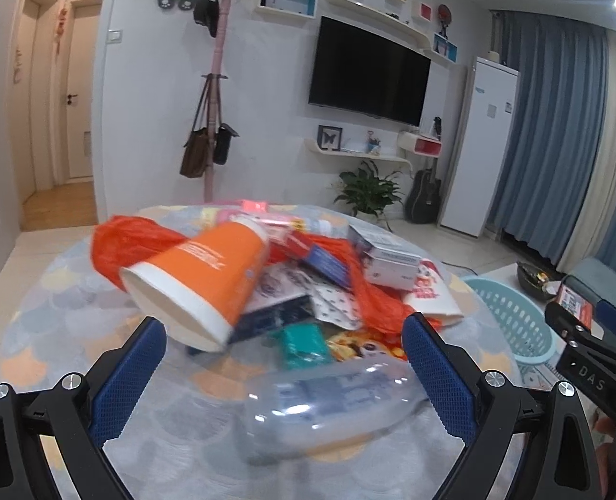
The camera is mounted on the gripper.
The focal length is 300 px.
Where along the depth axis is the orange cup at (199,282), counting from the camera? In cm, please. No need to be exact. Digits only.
20
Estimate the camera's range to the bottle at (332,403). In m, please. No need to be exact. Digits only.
0.17
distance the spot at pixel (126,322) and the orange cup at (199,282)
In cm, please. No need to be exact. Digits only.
12
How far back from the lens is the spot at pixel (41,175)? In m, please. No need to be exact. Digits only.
2.04
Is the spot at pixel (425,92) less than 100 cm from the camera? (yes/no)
No.
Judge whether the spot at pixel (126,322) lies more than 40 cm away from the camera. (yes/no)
No.
